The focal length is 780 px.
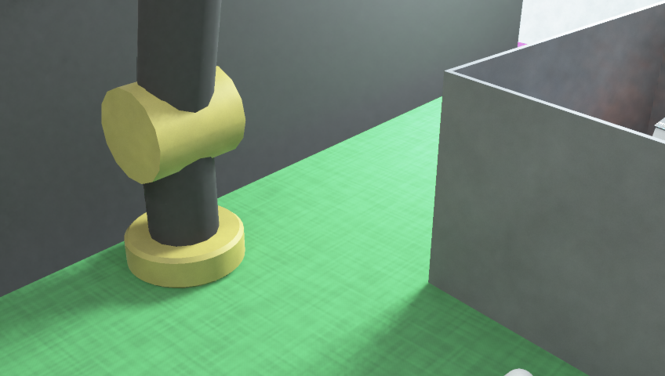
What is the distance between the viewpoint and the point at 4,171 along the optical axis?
76.7 cm

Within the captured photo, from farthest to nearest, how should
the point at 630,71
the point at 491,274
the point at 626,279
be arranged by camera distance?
1. the point at 630,71
2. the point at 491,274
3. the point at 626,279

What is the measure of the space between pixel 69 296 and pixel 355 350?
28.4 cm

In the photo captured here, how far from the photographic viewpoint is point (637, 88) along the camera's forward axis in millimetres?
916

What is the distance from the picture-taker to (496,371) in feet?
2.15

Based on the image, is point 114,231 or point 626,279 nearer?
point 626,279

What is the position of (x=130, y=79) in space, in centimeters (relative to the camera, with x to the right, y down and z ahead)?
(-21.9, -11.8, 84.5)

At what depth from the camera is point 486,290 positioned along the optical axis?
71.3cm

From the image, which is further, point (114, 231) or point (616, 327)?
point (114, 231)

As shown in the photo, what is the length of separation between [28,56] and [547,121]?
48.7cm

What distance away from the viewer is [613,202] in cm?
58.2

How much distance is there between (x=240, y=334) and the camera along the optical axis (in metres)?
0.70

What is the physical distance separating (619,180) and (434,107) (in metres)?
0.63

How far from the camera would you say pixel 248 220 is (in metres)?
0.88

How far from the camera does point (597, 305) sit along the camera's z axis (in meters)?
0.62

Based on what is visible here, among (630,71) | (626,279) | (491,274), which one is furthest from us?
(630,71)

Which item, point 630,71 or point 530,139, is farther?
point 630,71

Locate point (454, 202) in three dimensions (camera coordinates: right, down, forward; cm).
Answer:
(11.1, 1.3, 71.0)

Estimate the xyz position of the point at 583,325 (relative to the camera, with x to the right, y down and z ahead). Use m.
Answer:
(0.206, 0.113, 0.640)

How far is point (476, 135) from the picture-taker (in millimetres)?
666

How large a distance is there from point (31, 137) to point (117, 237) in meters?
0.17

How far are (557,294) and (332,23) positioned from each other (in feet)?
1.81

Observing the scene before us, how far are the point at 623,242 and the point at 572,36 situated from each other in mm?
275
